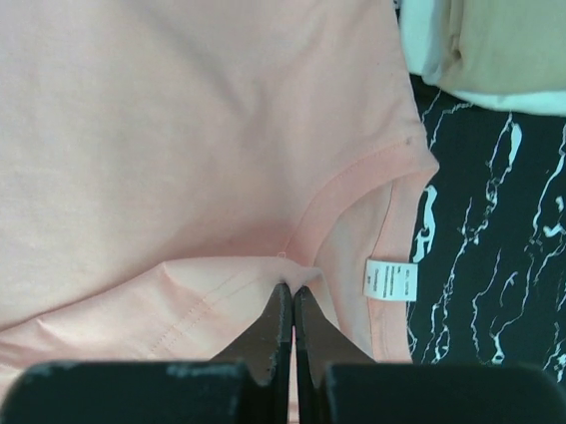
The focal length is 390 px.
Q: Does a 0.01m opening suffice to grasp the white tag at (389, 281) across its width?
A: no
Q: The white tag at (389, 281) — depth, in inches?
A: 9.9in
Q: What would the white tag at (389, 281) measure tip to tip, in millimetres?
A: 35mm
